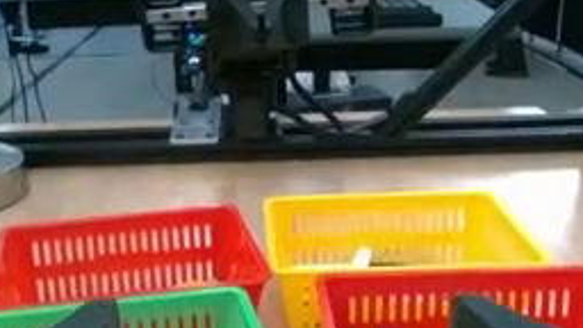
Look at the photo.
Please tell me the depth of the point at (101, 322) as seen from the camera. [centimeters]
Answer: Depth: 9.4 cm.
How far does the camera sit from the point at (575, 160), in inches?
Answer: The point at (575, 160) sits about 28.5 in away.
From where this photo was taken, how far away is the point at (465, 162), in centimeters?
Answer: The depth is 72.3 cm.
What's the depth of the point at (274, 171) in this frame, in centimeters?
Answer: Its depth is about 70.9 cm.
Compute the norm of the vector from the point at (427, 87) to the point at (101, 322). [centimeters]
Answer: Somewhere around 67.3 cm.
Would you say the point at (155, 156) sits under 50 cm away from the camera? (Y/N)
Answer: N
